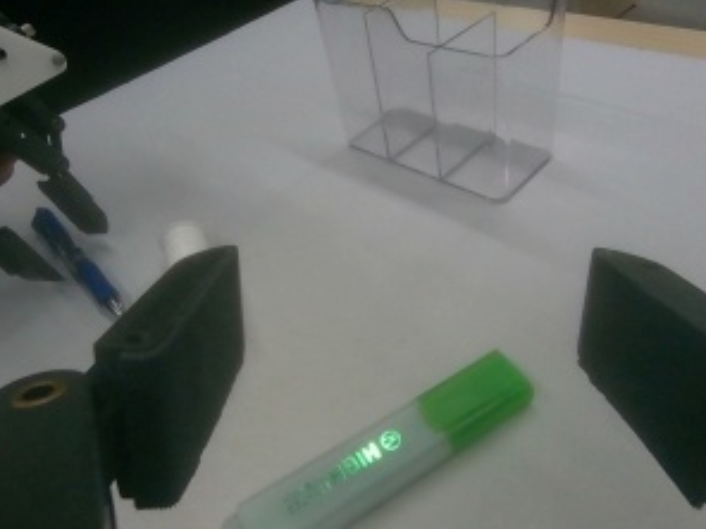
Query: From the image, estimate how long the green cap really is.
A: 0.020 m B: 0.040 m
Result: B
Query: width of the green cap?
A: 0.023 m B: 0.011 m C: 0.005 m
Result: A
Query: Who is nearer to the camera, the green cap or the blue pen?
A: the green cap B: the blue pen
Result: A
